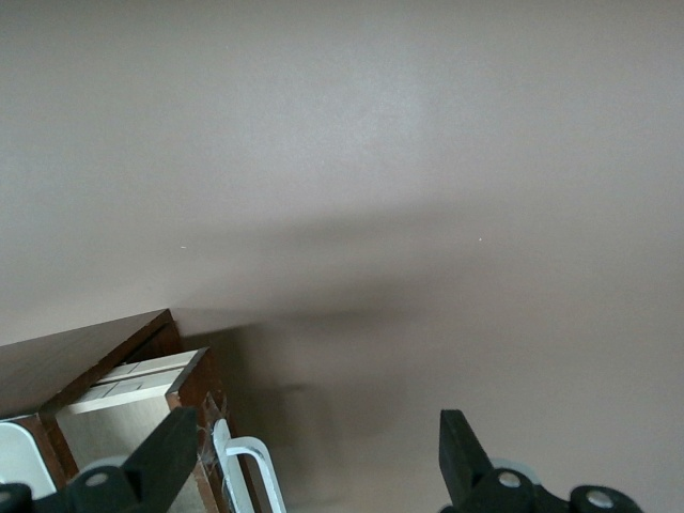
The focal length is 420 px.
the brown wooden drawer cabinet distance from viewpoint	12.8 inches
